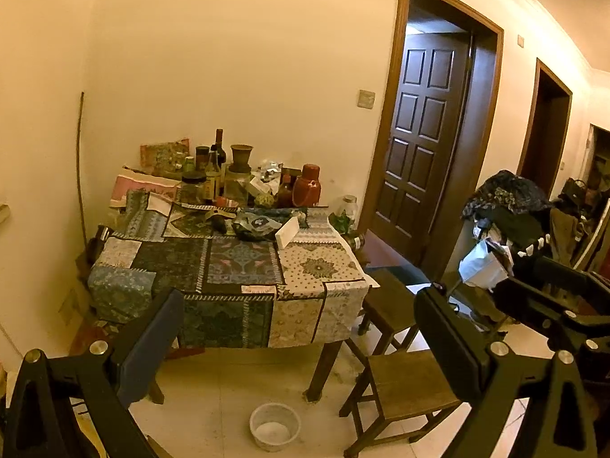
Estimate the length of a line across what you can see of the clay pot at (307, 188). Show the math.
Actual size ≈ 15.4 cm
Opposite edges: (306, 164), (306, 206)
Size in pixels = 206 - 164 = 42 px
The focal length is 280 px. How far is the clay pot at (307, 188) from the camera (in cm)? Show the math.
Depth = focal length * actual size / size in pixels = 280 * 15.4 / 42 = 102.7 cm
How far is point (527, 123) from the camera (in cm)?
145.3
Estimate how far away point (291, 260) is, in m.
0.767
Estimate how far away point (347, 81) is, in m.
1.167
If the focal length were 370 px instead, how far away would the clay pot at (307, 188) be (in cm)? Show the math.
Depth = focal length * actual size / size in pixels = 370 * 15.4 / 42 = 135.7 cm
